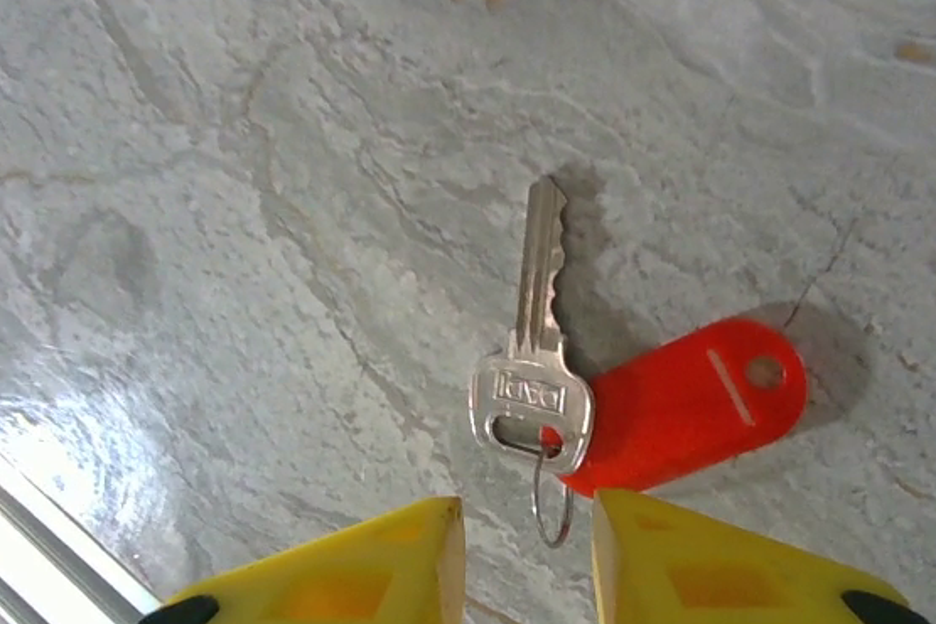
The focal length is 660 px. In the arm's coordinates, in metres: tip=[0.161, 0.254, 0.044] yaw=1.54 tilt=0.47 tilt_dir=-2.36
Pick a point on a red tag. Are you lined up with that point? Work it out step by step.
Red tag: at (715, 393)
Where the gripper would land: (580, 455)
Gap right in the image ≈ 0.023 m
Gap up in the image ≈ 0.015 m
Image right, in the arm's axes = (cos(yaw), sin(yaw)) = (cos(1.54), sin(1.54)) = (0.031, 1.000)
Image up, in the arm's axes = (-sin(yaw), cos(yaw)) = (-1.000, 0.031)
Move = gap right × image right + gap up × image up = 0.023 × (0.031, 1.000) + 0.015 × (-1.000, 0.031) = (-0.014, 0.023) m
Target = tip + move = (0.161, 0.254) + (-0.014, 0.023) = (0.147, 0.277) m
Distance to move = √((-0.014)² + 0.023²) = 0.027 m
Lined up (within 0.02 m)? 0.027 ≥ 0.02, so no
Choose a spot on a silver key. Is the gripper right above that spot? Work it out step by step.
Silver key: at (525, 392)
Where the gripper would land: (580, 455)
Gap right in the image ≈ -0.011 m
Gap up in the image ≈ 0.011 m
Image right, in the arm's axes = (cos(yaw), sin(yaw)) = (cos(1.54), sin(1.54)) = (0.031, 1.000)
Image up, in the arm's axes = (-sin(yaw), cos(yaw)) = (-1.000, 0.031)
Move = gap right × image right + gap up × image up = -0.011 × (0.031, 1.000) + 0.011 × (-1.000, 0.031) = (-0.011, -0.011) m
Target = tip + move = (0.161, 0.254) + (-0.011, -0.011) = (0.150, 0.243) m
Distance to move = √((-0.011)² + (-0.011)²) = 0.016 m
Lined up (within 0.02 m)? 0.016 < 0.02, so yes
